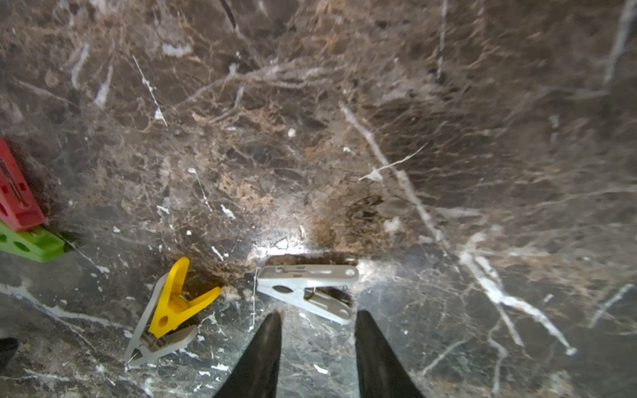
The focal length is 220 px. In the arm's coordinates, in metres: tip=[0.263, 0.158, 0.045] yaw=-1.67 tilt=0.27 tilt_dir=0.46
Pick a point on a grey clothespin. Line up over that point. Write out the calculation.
Grey clothespin: pixel (284, 282)
Going straight down, the gripper lands at: (326, 281)
Error right in the image ≈ -0.022 m
Error up in the image ≈ 0.001 m
Image right, in the arm's axes = (cos(yaw), sin(yaw)) = (cos(-1.67), sin(-1.67)) = (-0.099, -0.995)
Image up, in the arm's axes = (-sin(yaw), cos(yaw)) = (0.995, -0.099)
Move = error right × image right + error up × image up = -0.022 × (-0.099, -0.995) + 0.001 × (0.995, -0.099) = (0.003, 0.022) m
Goal = tip + move = (0.263, 0.158) + (0.003, 0.022) = (0.266, 0.180) m
Distance to move = √(0.003² + 0.022²) = 0.022 m
Already lined up (within 0.02 m)? 0.022 ≥ 0.02, so no
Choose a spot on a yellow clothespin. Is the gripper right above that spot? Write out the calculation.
Yellow clothespin: pixel (176, 310)
Going straight down, the gripper lands at: (326, 281)
Error right in the image ≈ -0.094 m
Error up in the image ≈ -0.025 m
Image right, in the arm's axes = (cos(yaw), sin(yaw)) = (cos(-1.67), sin(-1.67)) = (-0.099, -0.995)
Image up, in the arm's axes = (-sin(yaw), cos(yaw)) = (0.995, -0.099)
Move = error right × image right + error up × image up = -0.094 × (-0.099, -0.995) + (-0.025) × (0.995, -0.099) = (-0.016, 0.096) m
Goal = tip + move = (0.263, 0.158) + (-0.016, 0.096) = (0.247, 0.254) m
Distance to move = √((-0.016)² + 0.096²) = 0.097 m
Lined up (within 0.02 m)? 0.097 ≥ 0.02, so no
